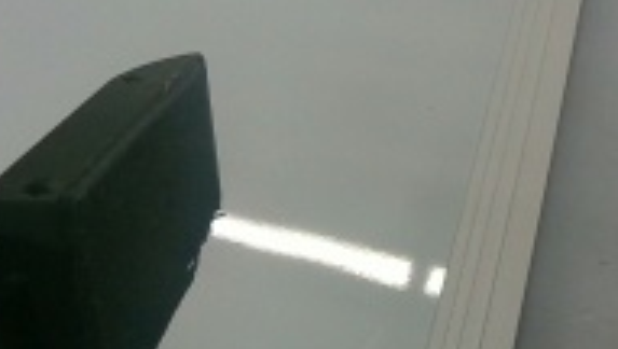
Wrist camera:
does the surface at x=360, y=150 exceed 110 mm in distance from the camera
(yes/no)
yes
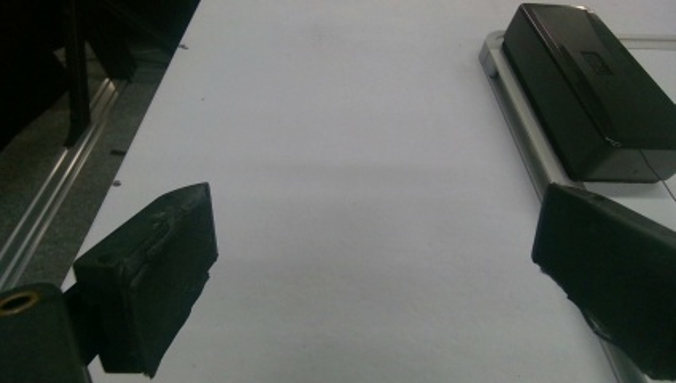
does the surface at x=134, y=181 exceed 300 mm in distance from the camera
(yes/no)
no
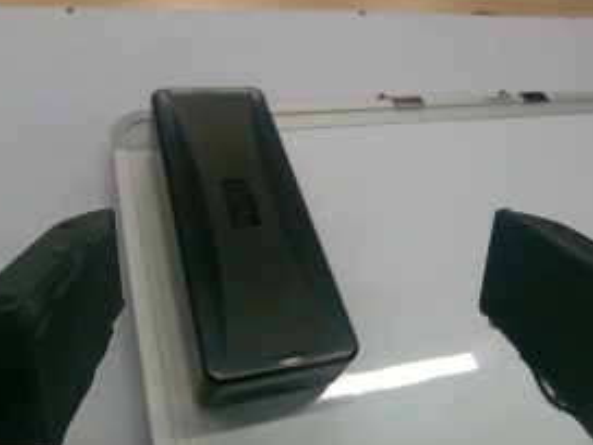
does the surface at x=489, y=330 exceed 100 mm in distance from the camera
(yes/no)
yes
